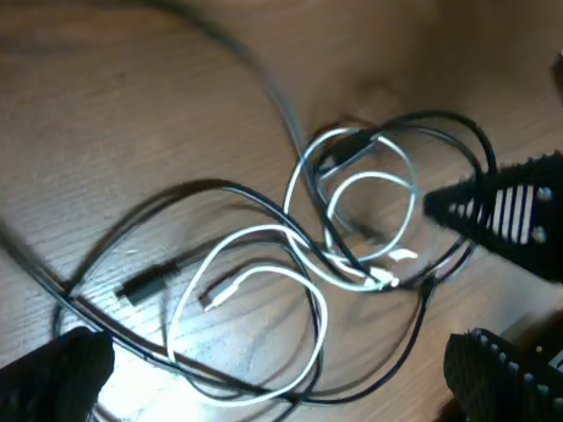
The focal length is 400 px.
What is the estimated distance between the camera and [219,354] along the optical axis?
255mm

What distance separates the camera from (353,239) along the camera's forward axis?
0.958 feet

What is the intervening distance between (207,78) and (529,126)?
0.31 meters

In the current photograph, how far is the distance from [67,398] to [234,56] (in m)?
0.20

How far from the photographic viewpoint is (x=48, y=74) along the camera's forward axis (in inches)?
7.36

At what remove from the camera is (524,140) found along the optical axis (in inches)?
14.66

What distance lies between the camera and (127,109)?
20.6cm

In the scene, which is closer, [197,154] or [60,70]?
[60,70]

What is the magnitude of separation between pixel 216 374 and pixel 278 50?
20.7cm

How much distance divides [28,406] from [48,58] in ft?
0.56

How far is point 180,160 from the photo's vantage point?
0.732ft

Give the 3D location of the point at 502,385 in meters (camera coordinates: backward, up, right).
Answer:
(-0.079, -0.035, 0.044)

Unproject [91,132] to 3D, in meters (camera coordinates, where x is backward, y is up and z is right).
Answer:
(-0.200, 0.039, -0.096)

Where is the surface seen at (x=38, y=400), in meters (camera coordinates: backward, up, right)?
(-0.072, -0.035, -0.044)

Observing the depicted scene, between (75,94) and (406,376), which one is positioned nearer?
(75,94)

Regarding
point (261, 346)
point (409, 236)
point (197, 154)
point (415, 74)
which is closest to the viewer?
point (197, 154)

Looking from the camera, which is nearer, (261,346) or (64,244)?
(64,244)

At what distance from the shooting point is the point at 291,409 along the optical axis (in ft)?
0.95

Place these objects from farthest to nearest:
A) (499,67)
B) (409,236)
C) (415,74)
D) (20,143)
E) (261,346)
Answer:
(499,67) → (409,236) → (415,74) → (261,346) → (20,143)

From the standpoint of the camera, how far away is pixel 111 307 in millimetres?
218

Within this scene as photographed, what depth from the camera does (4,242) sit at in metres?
0.19

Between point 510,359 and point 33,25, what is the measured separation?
8.74 inches

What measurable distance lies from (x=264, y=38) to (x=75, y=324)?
0.19m
